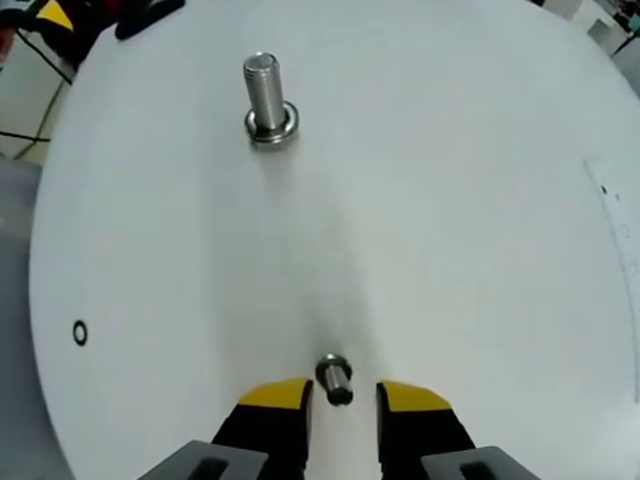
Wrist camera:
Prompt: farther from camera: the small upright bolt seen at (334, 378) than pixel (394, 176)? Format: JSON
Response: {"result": false}

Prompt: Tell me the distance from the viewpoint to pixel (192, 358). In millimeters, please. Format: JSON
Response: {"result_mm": 148}

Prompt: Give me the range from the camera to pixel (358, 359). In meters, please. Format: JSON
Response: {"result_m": 0.149}

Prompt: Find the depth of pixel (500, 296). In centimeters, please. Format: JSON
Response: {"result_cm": 16.0}

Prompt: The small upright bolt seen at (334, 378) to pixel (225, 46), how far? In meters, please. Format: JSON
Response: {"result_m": 0.300}

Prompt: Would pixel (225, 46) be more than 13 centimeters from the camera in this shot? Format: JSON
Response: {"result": true}

